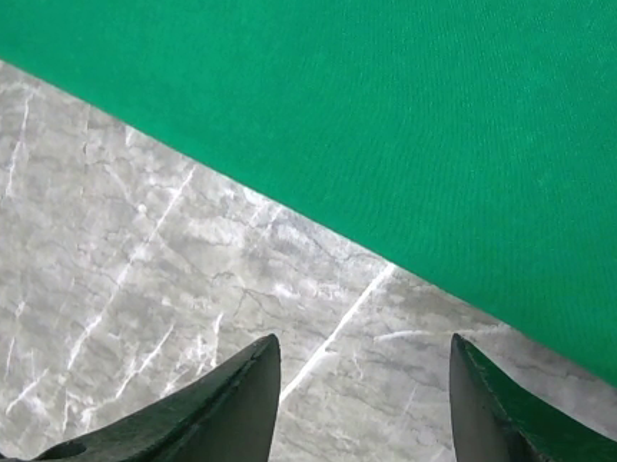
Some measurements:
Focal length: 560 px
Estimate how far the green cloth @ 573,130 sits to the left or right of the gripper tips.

right 2.1 inches

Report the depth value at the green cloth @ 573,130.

5.6 inches

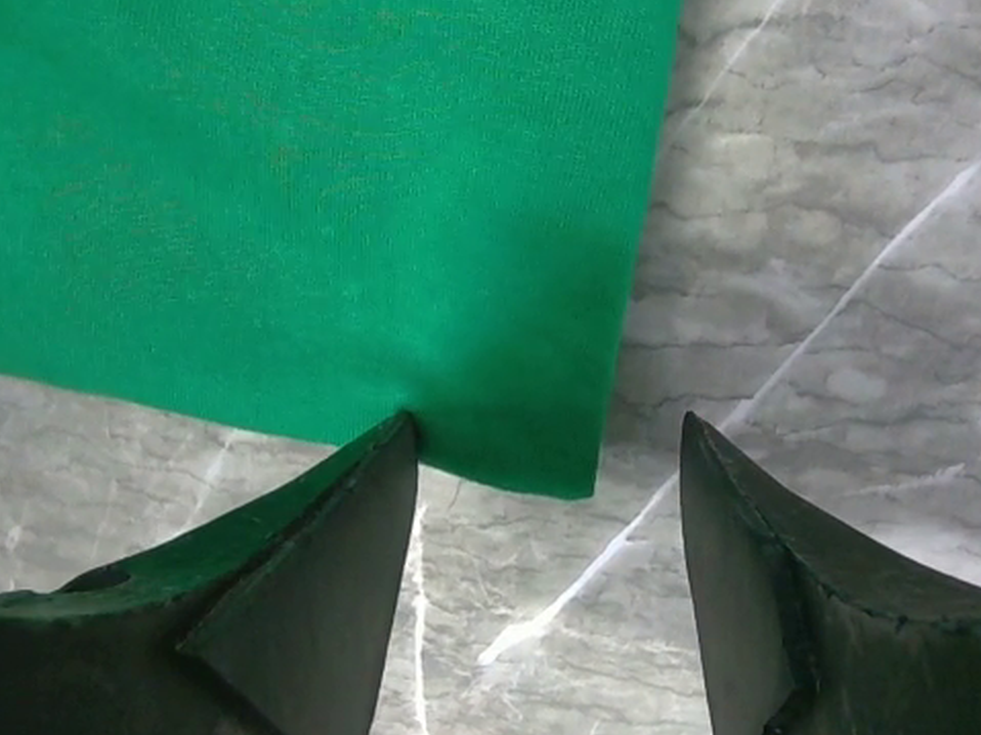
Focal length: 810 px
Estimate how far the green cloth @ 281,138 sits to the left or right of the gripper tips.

left 1.7 inches

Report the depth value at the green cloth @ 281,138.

5.3 inches

